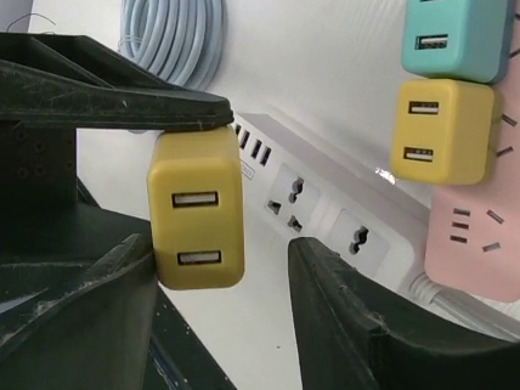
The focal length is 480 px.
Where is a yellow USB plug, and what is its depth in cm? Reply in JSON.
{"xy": [195, 180], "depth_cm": 12.5}
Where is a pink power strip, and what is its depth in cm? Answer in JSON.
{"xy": [486, 226], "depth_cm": 20.7}
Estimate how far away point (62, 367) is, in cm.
6.5
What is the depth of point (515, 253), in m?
0.20
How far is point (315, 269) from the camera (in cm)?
10.6
